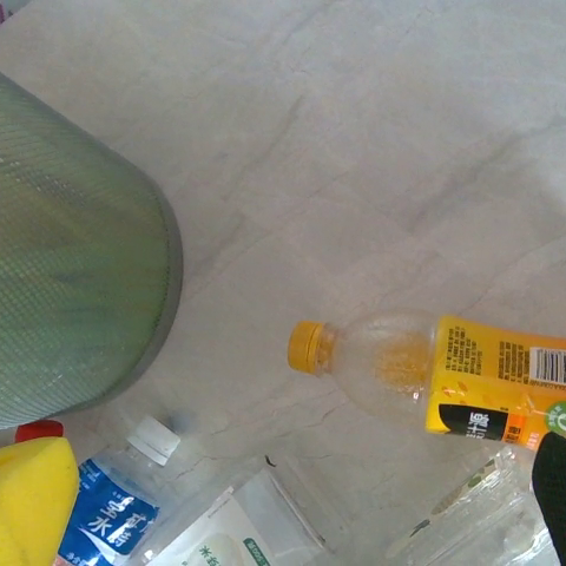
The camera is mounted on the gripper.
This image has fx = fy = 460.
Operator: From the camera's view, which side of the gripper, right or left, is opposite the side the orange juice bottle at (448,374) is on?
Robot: Left
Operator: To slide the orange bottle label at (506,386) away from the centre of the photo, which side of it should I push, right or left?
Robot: Left
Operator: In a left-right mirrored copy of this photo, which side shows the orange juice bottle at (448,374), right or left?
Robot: Left
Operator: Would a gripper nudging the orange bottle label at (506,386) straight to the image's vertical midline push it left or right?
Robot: Left
